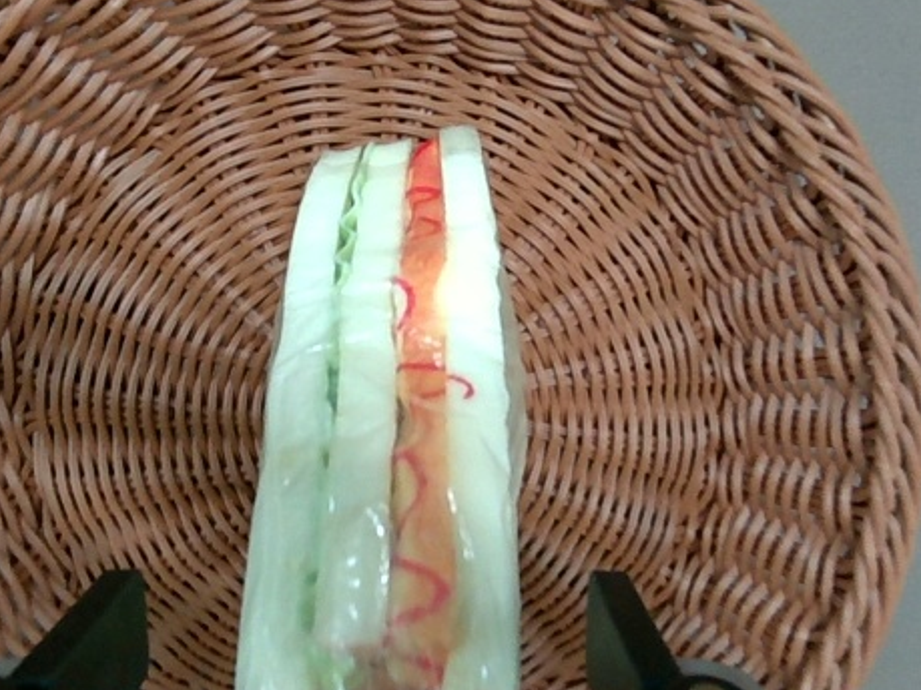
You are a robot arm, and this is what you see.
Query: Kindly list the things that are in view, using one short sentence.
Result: A sandwich-like item, a woven basket, two dark gripper fingers and a grey surface are in view.
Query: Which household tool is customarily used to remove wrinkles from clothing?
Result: A clothes iron
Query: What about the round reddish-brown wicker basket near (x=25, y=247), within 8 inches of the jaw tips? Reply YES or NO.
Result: YES
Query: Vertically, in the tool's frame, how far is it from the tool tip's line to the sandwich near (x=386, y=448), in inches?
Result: 1.3 inches up
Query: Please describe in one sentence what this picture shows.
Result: The picture shows, from above, a sandwich-like item with pale layers and an orange-red filling lying in a round woven basket, with dark gripper fingers at the lower edge.
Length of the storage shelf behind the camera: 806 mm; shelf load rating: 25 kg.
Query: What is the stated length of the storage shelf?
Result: 806 mm
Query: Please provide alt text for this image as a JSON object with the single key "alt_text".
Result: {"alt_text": "A sandwich-like item with white, green and orange-red layers in a brown woven basket, seen from above"}
